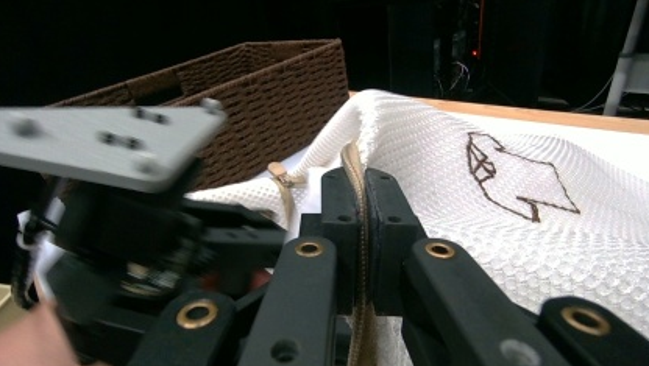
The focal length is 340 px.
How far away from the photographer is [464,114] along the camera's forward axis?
18.45 inches

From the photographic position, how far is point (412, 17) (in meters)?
1.394

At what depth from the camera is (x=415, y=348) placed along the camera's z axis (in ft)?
0.229

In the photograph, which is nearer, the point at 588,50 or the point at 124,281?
the point at 124,281

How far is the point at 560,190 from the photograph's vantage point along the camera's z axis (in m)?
0.221

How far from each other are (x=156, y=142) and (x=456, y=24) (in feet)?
6.149

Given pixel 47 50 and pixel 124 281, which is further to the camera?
pixel 47 50

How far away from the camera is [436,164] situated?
0.192m

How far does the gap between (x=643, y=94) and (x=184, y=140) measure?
175.6cm

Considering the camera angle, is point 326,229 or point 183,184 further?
point 183,184

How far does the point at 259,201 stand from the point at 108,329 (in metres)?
0.092

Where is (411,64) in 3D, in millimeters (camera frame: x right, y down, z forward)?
(385, -526, 1501)

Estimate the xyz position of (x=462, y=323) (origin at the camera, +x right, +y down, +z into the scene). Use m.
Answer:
(0.021, 0.021, 0.051)

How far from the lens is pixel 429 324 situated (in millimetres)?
65

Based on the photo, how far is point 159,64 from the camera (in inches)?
35.75

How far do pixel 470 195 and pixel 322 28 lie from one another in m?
1.354

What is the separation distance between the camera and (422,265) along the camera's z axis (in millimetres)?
66

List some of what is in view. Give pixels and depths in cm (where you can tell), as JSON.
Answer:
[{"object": "basket", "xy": [253, 83], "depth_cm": 39.2}, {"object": "mesh bag", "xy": [495, 200]}]
